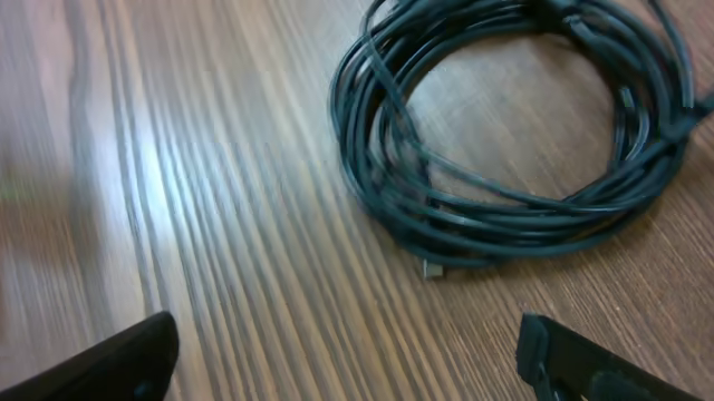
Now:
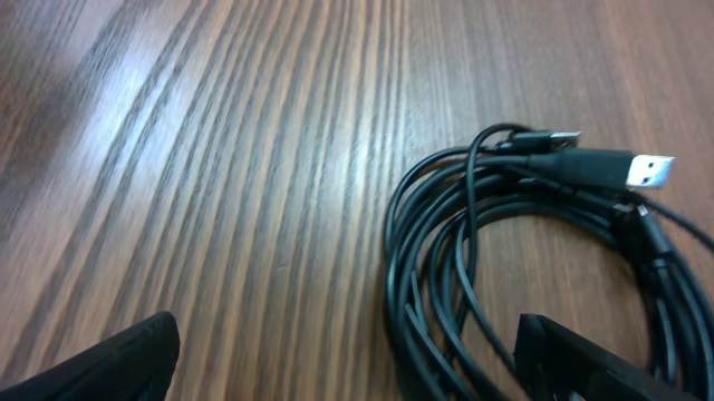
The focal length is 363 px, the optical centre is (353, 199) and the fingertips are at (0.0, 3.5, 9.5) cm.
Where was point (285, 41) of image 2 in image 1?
[189, 49]
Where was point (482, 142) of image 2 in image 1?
[372, 23]
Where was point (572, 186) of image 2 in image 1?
[466, 4]
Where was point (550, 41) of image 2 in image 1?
out of view
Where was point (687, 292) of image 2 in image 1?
[616, 23]
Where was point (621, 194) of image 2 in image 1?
out of view
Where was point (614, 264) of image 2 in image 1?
[548, 44]
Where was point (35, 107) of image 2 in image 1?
[67, 210]
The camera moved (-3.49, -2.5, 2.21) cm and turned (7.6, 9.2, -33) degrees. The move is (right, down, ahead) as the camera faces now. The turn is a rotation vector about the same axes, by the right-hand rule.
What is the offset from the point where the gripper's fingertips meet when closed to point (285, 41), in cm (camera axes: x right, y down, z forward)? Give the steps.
Match in image 1: (189, 49)
Lens distortion: small
Without the rotation = (189, 49) rotated by (-7.6, -9.2, 33) degrees = (229, 13)
Disparity in x = 229 - 285 = -56 px
Pixels from centre = 229 - 353 = -124 px
Depth = (focal length * move right - pixels from centre * move ahead) / disparity = (363 * (-3.49) - (-124) * 2.21) / (-56) = (-1266.87 - (-274.04)) / (-56) = -992.83 / (-56) = 17.7 cm
Right of the camera = (x - centre x) * depth / focal length = (285 - 353) * 17.7 / 363 = -3.3 cm
Down from the camera = (y - centre y) * depth / focal length = (41 - 199) * 17.7 / 363 = -7.7 cm
From the fingertips = (right, down, depth) - fingertips = (-3.3, -7.7, 17.7) - (0.0, 3.5, 9.5) = (-3.3, -11.2, 8.2) cm
Would closing now pinch that exact spot? no
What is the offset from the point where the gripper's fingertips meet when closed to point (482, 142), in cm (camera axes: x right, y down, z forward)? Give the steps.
Match in image 1: (372, 23)
Lens distortion: small
Without the rotation = (372, 23) rotated by (-7.6, -9.2, 33) degrees = (391, 99)
Disparity in x = 391 - 482 = -91 px
Pixels from centre = 391 - 353 = 38 px
Depth = (focal length * move right - pixels from centre * move ahead) / disparity = (363 * (-3.49) - 38 * 2.21) / (-91) = (-1266.87 - 83.98) / (-91) = -1350.85 / (-91) = 14.8 cm
Right of the camera = (x - centre x) * depth / focal length = (482 - 353) * 14.8 / 363 = 5.3 cm
Down from the camera = (y - centre y) * depth / focal length = (142 - 199) * 14.8 / 363 = -2.3 cm
From the fingertips = (right, down, depth) - fingertips = (5.3, -2.3, 14.8) - (0.0, 3.5, 9.5) = (5.3, -5.8, 5.3) cm
Would closing now pinch that exact spot? no
